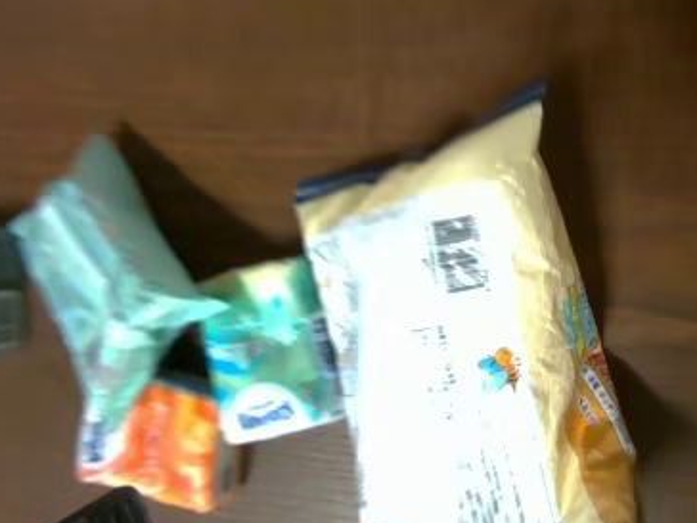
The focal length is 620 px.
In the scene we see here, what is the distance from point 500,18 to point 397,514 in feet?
0.666

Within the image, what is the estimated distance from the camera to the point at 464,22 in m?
0.265

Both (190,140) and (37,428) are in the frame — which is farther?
(37,428)

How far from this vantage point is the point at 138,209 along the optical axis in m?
0.297

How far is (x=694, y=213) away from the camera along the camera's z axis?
231mm

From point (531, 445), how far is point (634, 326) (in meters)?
0.075

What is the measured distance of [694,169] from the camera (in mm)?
231

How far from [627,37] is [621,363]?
13.2 centimetres

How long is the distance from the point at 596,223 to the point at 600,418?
0.080 meters

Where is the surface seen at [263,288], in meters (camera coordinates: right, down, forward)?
(-0.034, 0.011, 0.266)

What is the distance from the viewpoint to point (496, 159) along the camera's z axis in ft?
0.617

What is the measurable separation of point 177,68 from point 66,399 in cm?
17.6

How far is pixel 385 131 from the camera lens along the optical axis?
27.7cm

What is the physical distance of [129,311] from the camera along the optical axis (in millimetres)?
266

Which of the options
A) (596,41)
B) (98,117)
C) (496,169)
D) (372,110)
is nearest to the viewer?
(496,169)

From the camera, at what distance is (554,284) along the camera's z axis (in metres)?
0.198

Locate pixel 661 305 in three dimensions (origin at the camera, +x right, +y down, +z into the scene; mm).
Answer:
(126, 18, 235)

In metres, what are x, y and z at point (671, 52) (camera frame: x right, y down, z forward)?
(0.128, -0.084, 0.234)

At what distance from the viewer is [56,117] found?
0.339 metres

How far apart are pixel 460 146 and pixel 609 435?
0.384 feet

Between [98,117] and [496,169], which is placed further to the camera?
[98,117]

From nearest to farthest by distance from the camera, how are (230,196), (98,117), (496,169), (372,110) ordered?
(496,169)
(372,110)
(230,196)
(98,117)

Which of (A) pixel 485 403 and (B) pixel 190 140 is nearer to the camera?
(A) pixel 485 403
